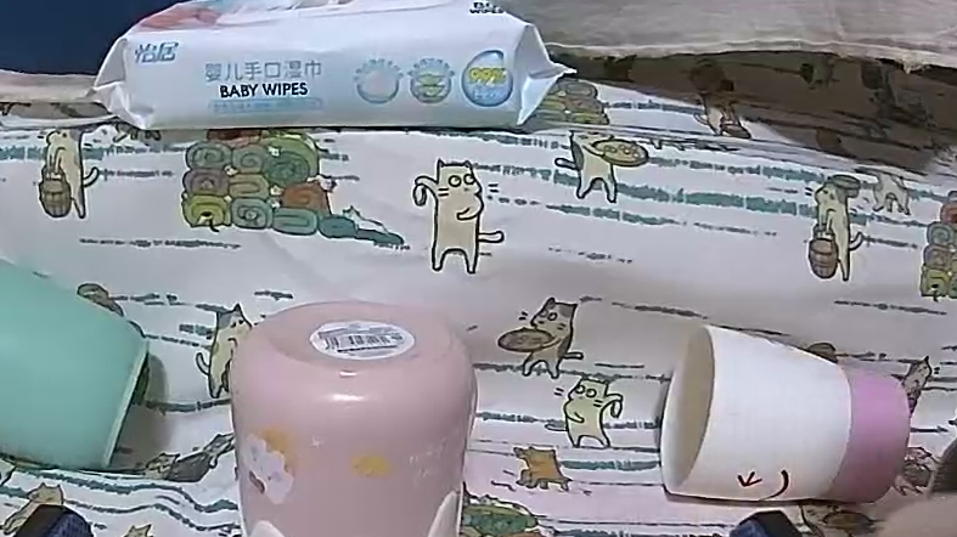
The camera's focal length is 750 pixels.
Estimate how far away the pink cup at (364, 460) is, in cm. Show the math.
Physical size ≈ 7.4 cm
Edges: (237, 460), (462, 460)
Apparent size = 462 − 237 = 225 px
Distance = focal length × physical size ÷ apparent size = 750 × 7.4 ÷ 225 = 24.7 cm
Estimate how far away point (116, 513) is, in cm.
29.3
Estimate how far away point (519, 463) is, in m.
0.348
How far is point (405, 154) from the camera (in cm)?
34.6
